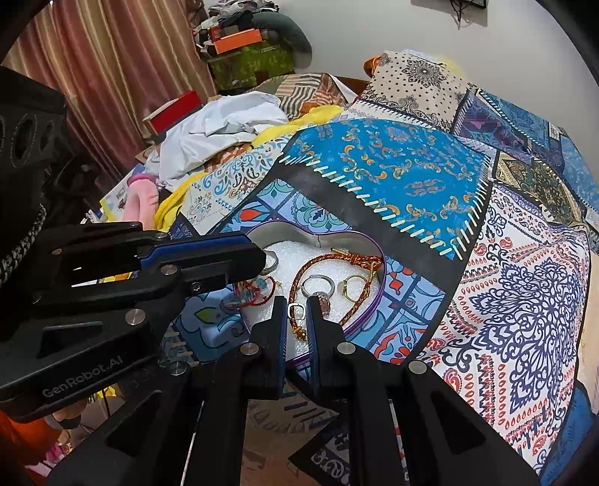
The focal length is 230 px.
### Not the pixel distance, the real one: how far is the heart-shaped purple tin at [369, 304] from the patchwork bedspread at [393, 168]?
(a) 84mm
(b) 158mm
(c) 45mm
(b) 158mm

### Tell me how far into the scene the patchwork bedspread at [393, 168] sits, measured from the camera.
(a) 103mm
(b) 49mm
(c) 217mm
(d) 457mm
(c) 217mm

### Which sits in front relative to the camera, the heart-shaped purple tin at [369, 304] or the spot at pixel [308, 165]?
(a) the spot at pixel [308, 165]
(b) the heart-shaped purple tin at [369, 304]
(b) the heart-shaped purple tin at [369, 304]

### In terms of depth, which comes first from the camera: the spot at pixel [392, 190] or the spot at pixel [169, 347]?
(a) the spot at pixel [169, 347]
(b) the spot at pixel [392, 190]
(a) the spot at pixel [169, 347]

### quick q: the spot at pixel [177, 182] farther from cam than the spot at pixel [408, 142]?
(a) No
(b) Yes
(b) Yes

